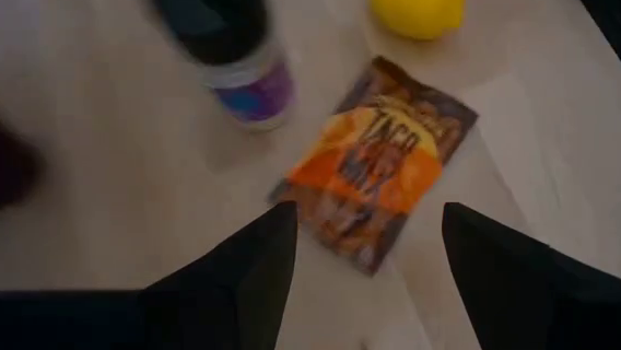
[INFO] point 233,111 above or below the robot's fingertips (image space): Above.
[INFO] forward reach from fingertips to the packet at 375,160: 129 mm.
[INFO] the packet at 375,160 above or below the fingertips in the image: Above.
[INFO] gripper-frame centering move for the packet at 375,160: Right by 14 mm and down by 28 mm.
